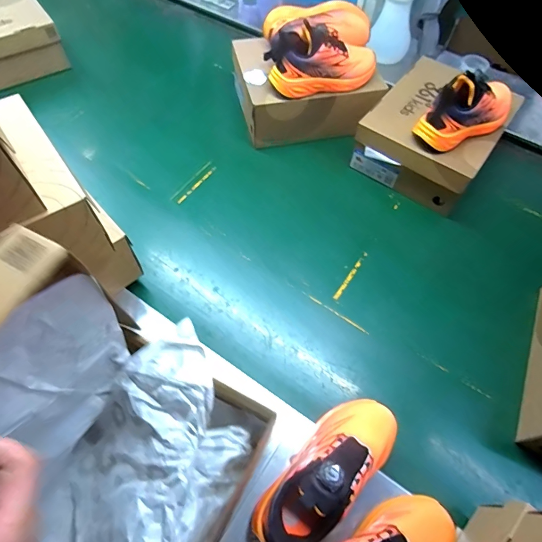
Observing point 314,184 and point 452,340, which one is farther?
point 314,184

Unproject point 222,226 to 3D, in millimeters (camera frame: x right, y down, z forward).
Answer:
(-97, -88, 752)

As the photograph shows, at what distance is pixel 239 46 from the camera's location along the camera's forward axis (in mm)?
841

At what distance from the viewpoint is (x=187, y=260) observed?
0.707 m

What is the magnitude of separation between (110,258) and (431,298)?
1.766 ft

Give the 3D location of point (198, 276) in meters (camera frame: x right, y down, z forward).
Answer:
(-0.132, 0.010, 0.692)

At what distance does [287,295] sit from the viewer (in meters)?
0.676

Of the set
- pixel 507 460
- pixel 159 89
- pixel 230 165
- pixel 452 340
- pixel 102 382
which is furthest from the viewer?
pixel 159 89

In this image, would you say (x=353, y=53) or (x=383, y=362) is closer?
(x=383, y=362)

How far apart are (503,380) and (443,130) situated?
0.433 meters

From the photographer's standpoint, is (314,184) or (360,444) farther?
(314,184)

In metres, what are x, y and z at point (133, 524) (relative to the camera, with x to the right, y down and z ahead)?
(-0.139, 0.256, 0.382)

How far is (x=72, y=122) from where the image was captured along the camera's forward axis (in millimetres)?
869

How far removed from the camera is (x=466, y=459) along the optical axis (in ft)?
1.834

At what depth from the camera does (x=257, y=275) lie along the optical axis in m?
0.697

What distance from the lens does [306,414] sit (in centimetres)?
58.2

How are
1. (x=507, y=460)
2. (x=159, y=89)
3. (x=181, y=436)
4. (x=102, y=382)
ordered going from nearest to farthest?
(x=181, y=436) → (x=102, y=382) → (x=507, y=460) → (x=159, y=89)

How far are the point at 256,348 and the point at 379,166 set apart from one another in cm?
46.1

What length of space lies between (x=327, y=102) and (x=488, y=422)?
2.157ft

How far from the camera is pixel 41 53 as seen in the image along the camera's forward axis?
91.0 centimetres

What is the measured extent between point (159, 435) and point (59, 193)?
0.306m

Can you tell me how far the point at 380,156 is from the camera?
2.491ft

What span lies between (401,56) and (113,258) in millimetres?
875
